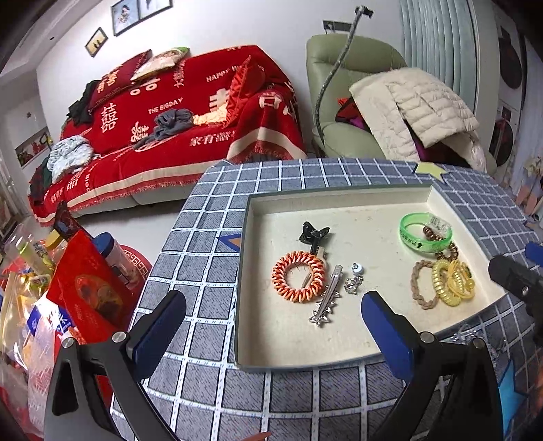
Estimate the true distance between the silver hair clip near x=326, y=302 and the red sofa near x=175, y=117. 1370 mm
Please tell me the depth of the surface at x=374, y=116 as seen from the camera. 627 mm
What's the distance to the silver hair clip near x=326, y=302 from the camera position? 178 mm
